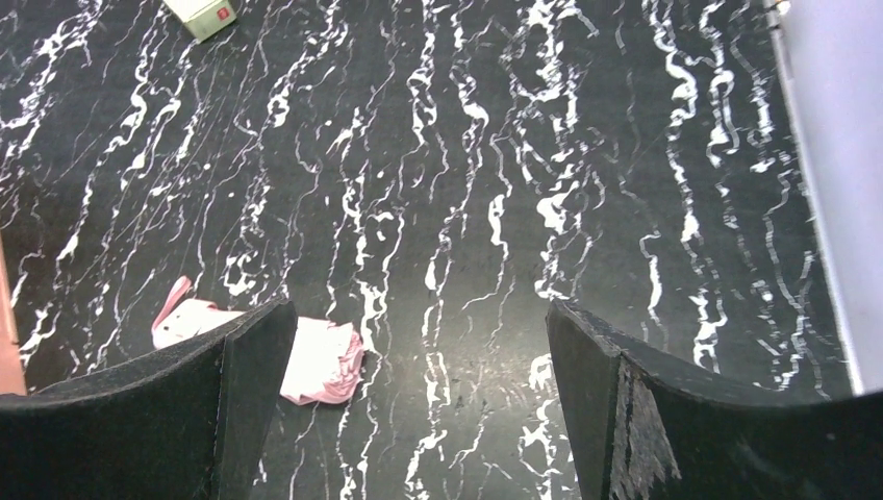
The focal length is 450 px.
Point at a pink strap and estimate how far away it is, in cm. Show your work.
Position in the image: (182, 285)
Endpoints: (152, 326), (187, 278)
Size in pixels = sqrt((187 - 152)^2 + (326 - 278)^2) = 59 px
Physical size: about 5.2 cm
Distance from the camera = focal length * physical size / size in pixels = 450 * 5.2 / 59 = 39.7 cm
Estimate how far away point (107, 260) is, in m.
0.444
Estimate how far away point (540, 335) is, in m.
0.387
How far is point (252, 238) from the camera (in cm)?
44.2
